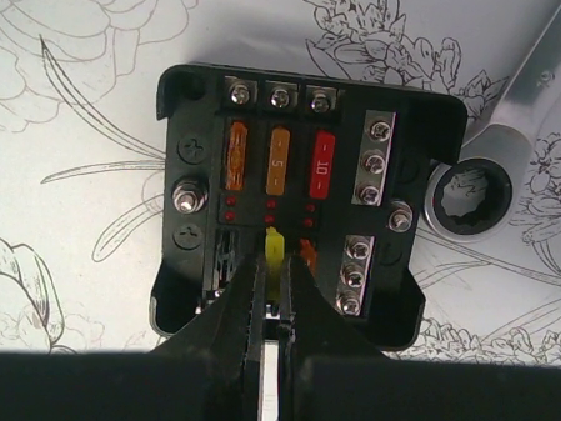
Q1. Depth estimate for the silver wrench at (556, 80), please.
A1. 16.5 cm

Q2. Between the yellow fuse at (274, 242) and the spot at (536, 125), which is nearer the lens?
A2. The yellow fuse at (274, 242)

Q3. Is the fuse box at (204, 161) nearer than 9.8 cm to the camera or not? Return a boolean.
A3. False

